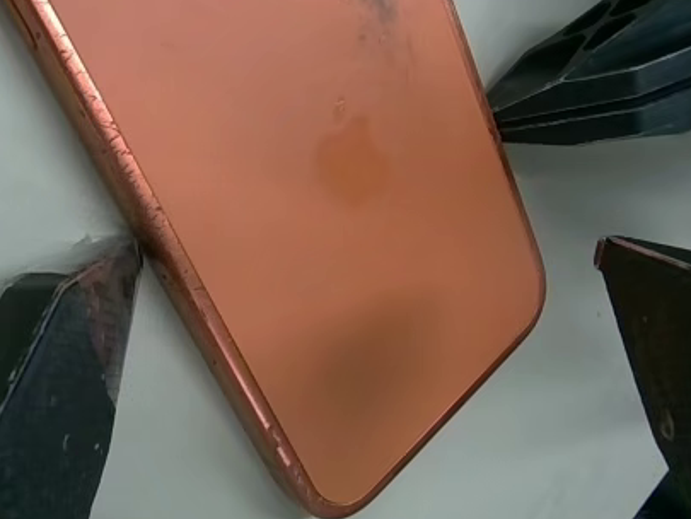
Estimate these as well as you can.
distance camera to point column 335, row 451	4 in
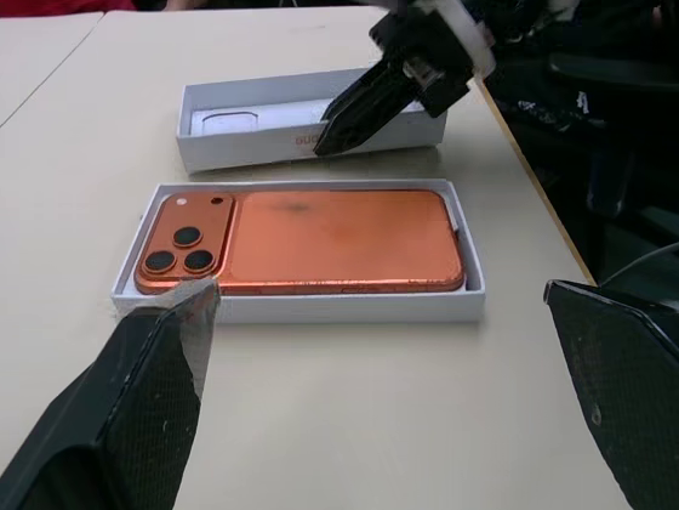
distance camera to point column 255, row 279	10 in
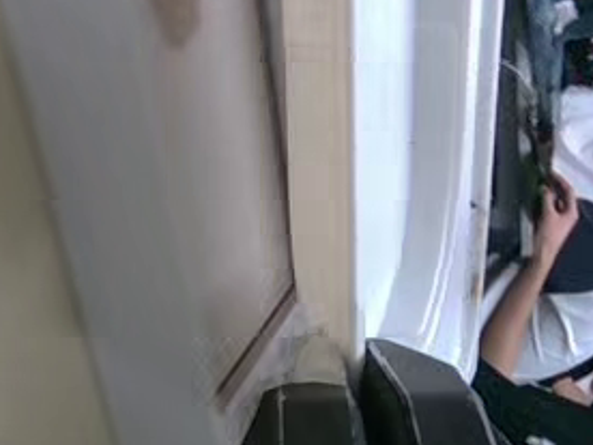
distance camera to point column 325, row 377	3 in
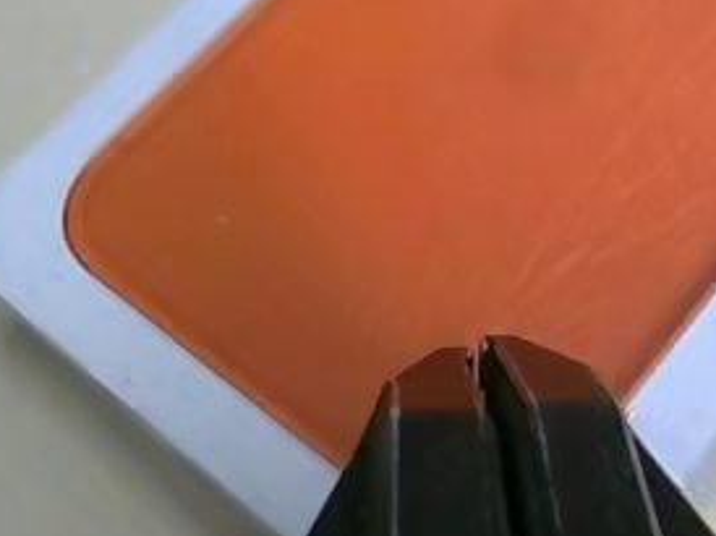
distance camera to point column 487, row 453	3 in
